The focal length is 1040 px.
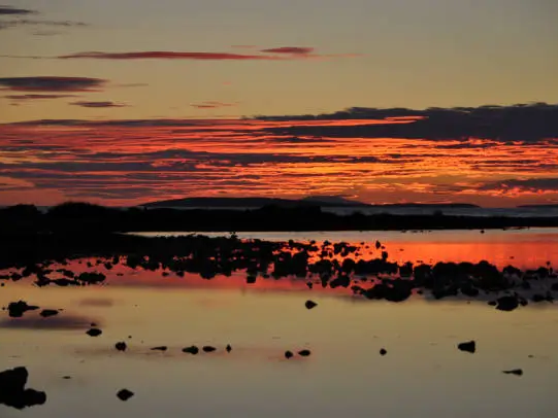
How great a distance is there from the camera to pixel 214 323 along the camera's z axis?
33.0 meters

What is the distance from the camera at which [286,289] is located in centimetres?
4312

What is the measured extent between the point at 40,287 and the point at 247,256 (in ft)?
62.6

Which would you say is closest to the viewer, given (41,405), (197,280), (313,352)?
(41,405)

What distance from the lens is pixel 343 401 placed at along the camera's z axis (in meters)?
22.8

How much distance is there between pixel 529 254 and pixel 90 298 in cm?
3641

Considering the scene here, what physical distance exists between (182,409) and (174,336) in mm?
8639

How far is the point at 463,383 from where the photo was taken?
24.2 m

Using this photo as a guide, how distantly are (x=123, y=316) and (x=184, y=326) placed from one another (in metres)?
3.04

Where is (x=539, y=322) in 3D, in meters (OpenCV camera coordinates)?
(8.35, 3.65, 33.31)

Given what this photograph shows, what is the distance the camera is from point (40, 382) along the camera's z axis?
23.9 metres

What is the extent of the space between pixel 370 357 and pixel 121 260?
33.8 meters

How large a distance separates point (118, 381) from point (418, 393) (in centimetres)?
691

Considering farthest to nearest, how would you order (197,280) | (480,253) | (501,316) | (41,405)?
(480,253) → (197,280) → (501,316) → (41,405)

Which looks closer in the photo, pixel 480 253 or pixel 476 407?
pixel 476 407

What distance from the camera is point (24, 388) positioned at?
22.9m

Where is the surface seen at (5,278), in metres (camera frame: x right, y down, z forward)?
(-12.32, 3.14, 47.01)

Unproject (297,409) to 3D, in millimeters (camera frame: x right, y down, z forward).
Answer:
(391, 4228, 21952)

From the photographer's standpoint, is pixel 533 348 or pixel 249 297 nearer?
pixel 533 348

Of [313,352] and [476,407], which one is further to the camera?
[313,352]

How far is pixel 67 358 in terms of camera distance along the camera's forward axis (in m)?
26.8

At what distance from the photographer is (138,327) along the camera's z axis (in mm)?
32046

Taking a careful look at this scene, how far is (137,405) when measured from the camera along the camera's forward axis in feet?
72.7
